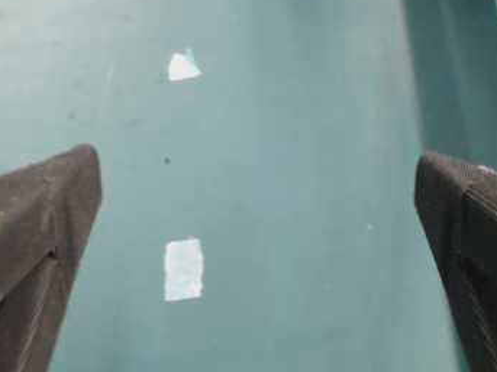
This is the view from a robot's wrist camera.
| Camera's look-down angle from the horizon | 57° |
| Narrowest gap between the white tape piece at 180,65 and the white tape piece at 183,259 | 2.3in |
